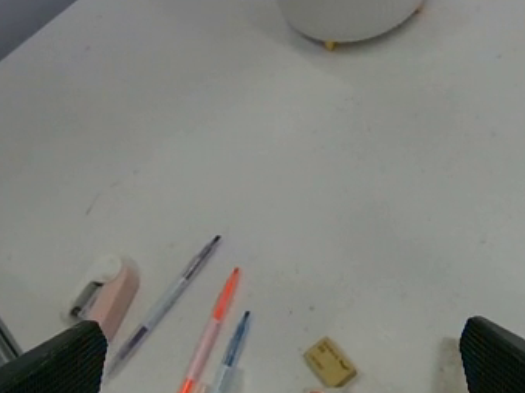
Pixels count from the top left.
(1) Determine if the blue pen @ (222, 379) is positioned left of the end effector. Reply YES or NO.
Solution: YES.
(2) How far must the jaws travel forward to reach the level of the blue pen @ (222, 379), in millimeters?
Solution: 124mm in the pointing direction.
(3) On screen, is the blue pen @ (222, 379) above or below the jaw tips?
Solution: In the 2D image, the blue pen @ (222, 379) is below the jaw tips.
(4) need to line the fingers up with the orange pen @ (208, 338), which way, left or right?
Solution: Going by the photo, left.
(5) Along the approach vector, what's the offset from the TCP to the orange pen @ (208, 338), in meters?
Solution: That'd be 0.156m.
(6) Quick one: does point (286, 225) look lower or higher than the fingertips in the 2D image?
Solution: In the 2D image, point (286, 225) appears higher than the fingertips.
